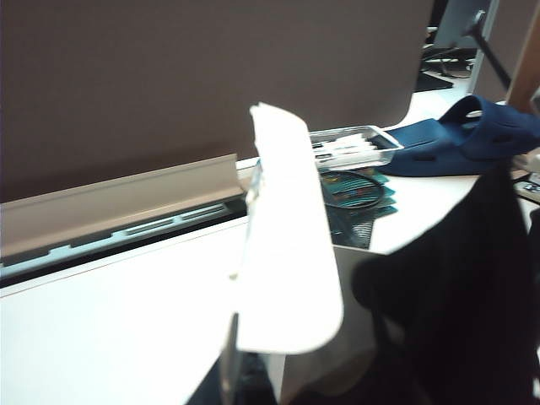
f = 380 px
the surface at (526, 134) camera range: 646 millimeters
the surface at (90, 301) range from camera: 417 millimeters
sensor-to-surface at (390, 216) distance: 561 millimeters
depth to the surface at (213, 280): 446 millimeters
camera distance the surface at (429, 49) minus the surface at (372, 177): 692 millimeters
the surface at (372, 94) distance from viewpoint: 742 millimeters
